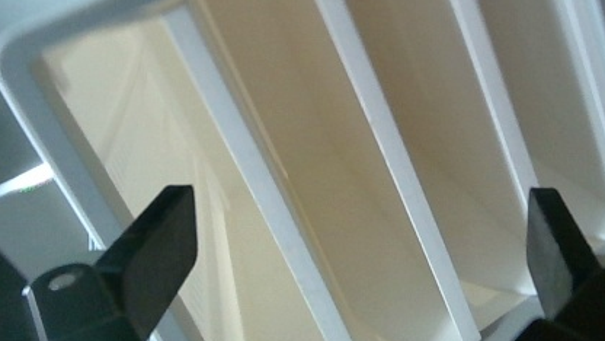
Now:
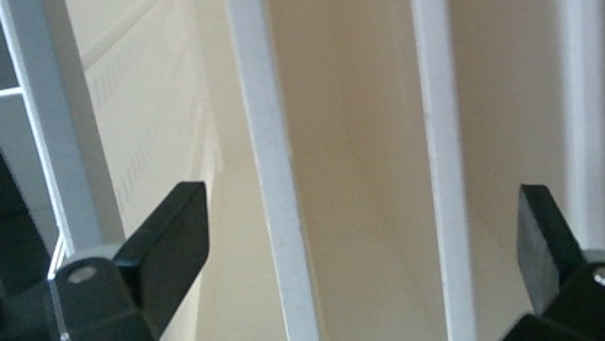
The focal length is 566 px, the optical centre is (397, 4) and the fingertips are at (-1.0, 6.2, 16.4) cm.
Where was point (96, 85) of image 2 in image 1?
[114, 171]
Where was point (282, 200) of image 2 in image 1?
[280, 217]
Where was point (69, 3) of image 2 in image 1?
[78, 119]
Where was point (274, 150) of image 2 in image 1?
[264, 182]
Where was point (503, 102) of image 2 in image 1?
[433, 91]
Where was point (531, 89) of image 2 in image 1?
[451, 75]
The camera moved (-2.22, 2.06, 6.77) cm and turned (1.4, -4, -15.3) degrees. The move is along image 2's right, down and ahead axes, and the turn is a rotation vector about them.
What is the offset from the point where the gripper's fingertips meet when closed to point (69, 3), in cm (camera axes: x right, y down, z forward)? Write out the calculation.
Match in image 1: (78, 119)
Lens distortion: small
With the camera's turn undone = (78, 119) rotated by (-1.4, 4, 15.3) degrees = (107, 48)
Parallax in y = 48 - 3 = 45 px
Pixels from centre = 48 - 4 = 44 px
Depth = (focal length · move down - pixels from centre · move ahead) / parallax = (566 · 2.06 - 44 · 6.77) / 45 = (1165.96 - 297.88) / 45 = 868.08 / 45 = 19.3 cm
Right of the camera ≈ -11.3 cm
Down from the camera ≈ 0.0 cm
Offset = (right, down, depth) - fingertips = (-11.3, 0.0, 19.3) - (-1.0, 6.2, 16.4) = (-10.3, -6.2, 2.9) cm
Between the fingers? no
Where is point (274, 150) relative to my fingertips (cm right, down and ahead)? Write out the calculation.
Match in image 1: (264, 182)
Lens distortion: small, but there's too little parallax to triangulate reliably
Depth by eye ≈ 19.8 cm
Right of the camera = (x - centre x) · depth / focal length = (274 - 397) · 19.8 / 566 = -4.3 cm
Down from the camera = (y - centre y) · depth / focal length = (150 - 4) · 19.8 / 566 = 5.1 cm
Offset = (right, down, depth) - fingertips = (-4.3, 5.1, 19.8) - (-1.0, 6.2, 16.4) = (-3.3, -1.1, 3.4) cm
Between the fingers? no
